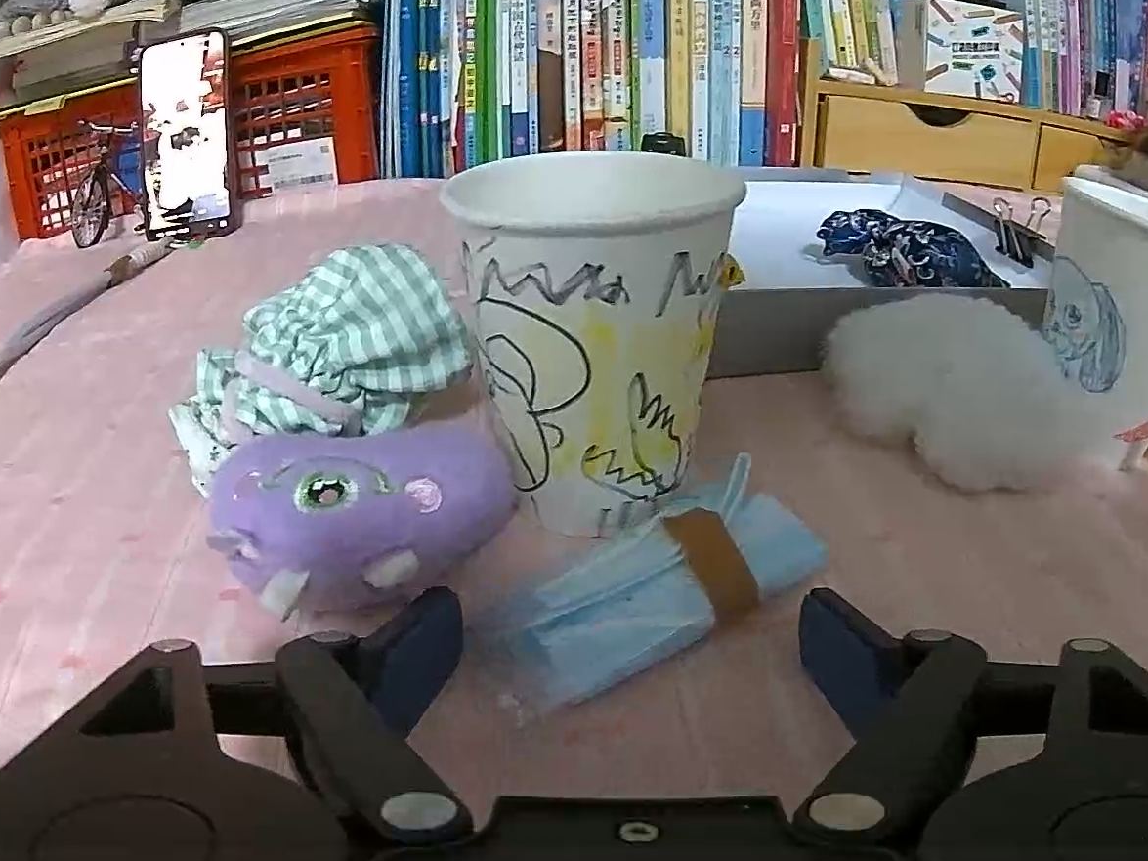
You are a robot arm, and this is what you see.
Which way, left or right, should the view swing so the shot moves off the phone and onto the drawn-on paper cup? Right
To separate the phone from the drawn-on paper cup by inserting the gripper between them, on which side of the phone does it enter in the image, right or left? Right
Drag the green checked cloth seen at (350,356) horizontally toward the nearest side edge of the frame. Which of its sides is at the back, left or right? Right
